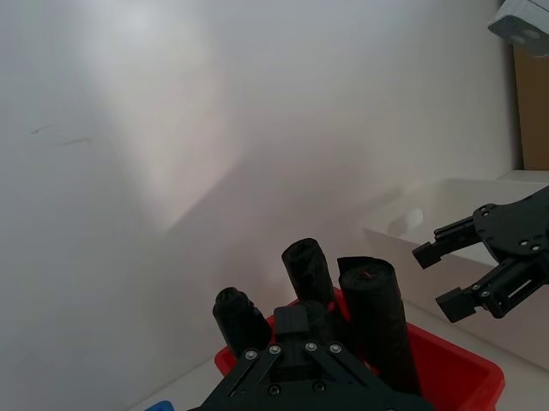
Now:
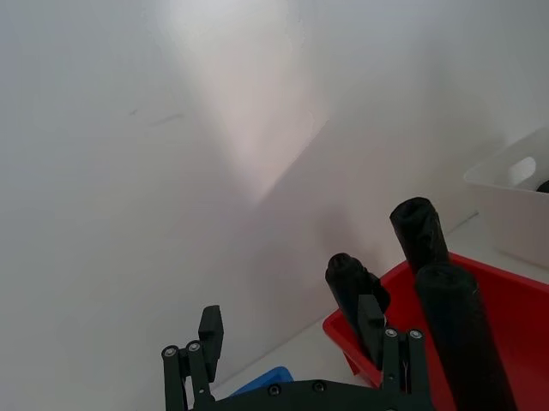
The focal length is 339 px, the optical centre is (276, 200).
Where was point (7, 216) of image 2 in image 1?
out of view
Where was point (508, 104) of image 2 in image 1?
[404, 161]
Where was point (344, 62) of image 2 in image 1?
[260, 109]
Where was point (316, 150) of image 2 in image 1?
[228, 186]
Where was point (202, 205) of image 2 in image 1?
[104, 231]
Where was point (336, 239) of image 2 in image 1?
[242, 273]
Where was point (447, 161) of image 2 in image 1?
[350, 206]
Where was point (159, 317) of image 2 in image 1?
[41, 349]
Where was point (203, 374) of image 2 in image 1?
on the gripper
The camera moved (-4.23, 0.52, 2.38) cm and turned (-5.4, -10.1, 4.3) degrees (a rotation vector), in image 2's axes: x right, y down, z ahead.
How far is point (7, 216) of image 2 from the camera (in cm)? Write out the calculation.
Match in image 1: out of view, so can't triangulate
Estimated depth ≈ 36.2 cm
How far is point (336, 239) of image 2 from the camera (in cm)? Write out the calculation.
Match in image 1: (242, 273)
Lens distortion: small
With the camera's turn undone = (242, 273) rotated by (5.4, 10.1, -4.3) degrees = (306, 240)
Parallax in x = 306 - 336 = -30 px
Pixels from centre = 306 - 276 = 30 px
Depth = (focal length · move right - pixels from centre · move ahead) / parallax = (339 · (-4.23) - 30 · 2.38) / (-30) = (-1433.97 - 71.4) / (-30) = -1505.37 / (-30) = 50.2 cm
